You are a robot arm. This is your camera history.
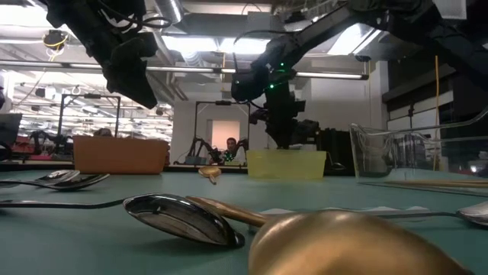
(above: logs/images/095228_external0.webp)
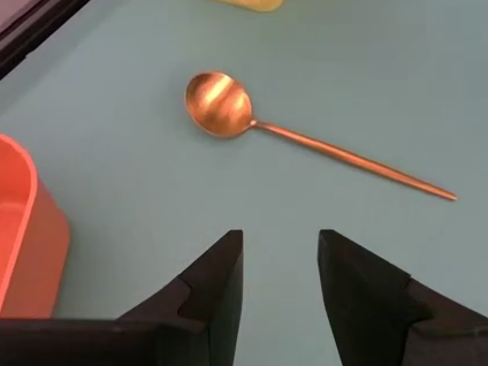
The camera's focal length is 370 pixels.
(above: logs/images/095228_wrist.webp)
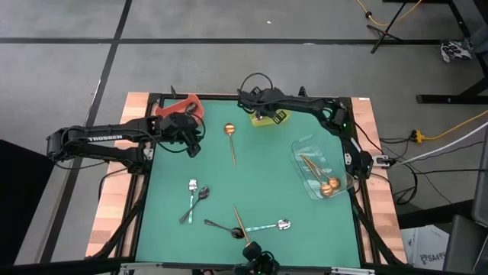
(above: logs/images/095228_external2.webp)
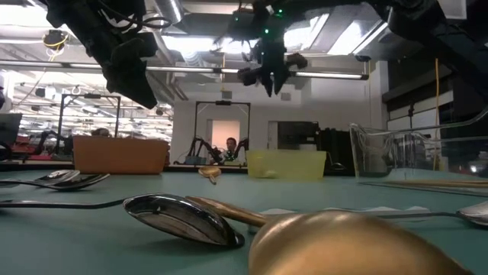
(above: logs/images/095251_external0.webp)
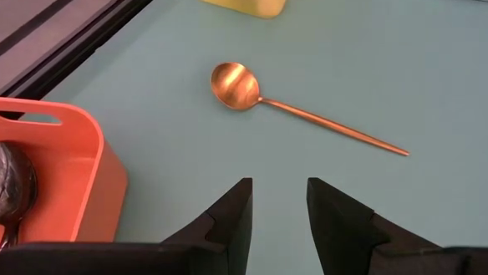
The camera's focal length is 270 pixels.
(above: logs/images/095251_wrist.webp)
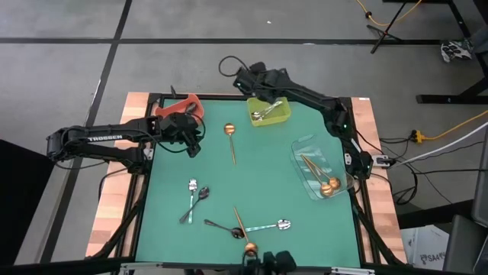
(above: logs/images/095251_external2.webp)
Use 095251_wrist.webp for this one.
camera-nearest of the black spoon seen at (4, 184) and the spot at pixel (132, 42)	The black spoon seen at (4, 184)
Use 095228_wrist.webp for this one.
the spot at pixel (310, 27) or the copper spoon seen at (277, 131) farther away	The spot at pixel (310, 27)
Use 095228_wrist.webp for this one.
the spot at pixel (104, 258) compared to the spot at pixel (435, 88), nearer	The spot at pixel (104, 258)
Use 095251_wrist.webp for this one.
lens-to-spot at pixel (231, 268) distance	62 mm
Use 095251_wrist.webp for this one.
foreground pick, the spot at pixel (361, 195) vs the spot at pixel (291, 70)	The spot at pixel (361, 195)
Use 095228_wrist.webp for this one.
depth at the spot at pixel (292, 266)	244 mm
